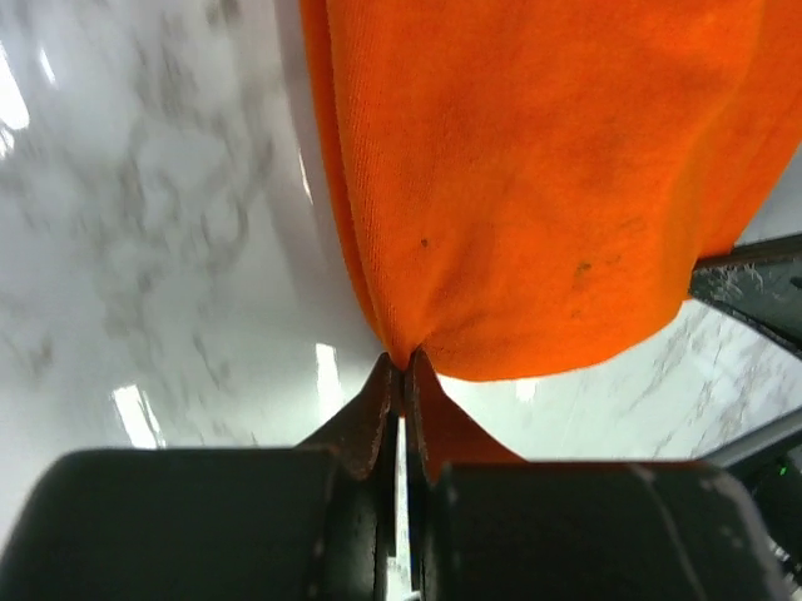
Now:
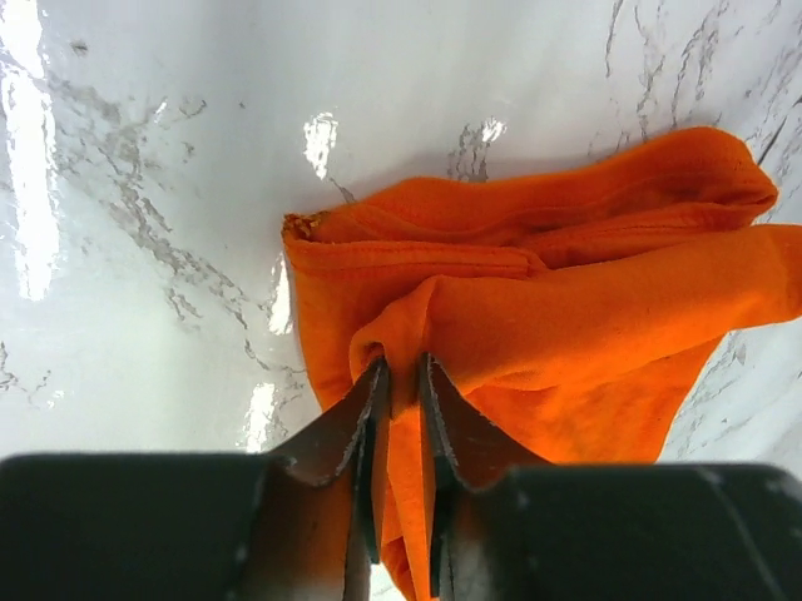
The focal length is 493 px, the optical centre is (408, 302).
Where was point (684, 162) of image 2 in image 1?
out of view
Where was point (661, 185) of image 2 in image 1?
out of view
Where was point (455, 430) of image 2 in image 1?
on the gripper
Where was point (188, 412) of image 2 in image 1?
out of view
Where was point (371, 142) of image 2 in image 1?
out of view
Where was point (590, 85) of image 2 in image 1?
out of view
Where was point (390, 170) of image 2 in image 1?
out of view
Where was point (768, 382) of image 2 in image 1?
out of view
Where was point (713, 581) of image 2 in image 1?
on the gripper
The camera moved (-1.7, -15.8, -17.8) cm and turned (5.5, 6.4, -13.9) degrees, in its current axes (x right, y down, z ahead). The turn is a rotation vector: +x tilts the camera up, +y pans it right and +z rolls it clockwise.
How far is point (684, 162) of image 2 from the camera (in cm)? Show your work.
In image 1: out of view, so can't triangulate
Depth ~ 18.4 cm
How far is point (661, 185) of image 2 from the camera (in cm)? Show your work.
In image 1: out of view, so can't triangulate
Depth ~ 18.6 cm
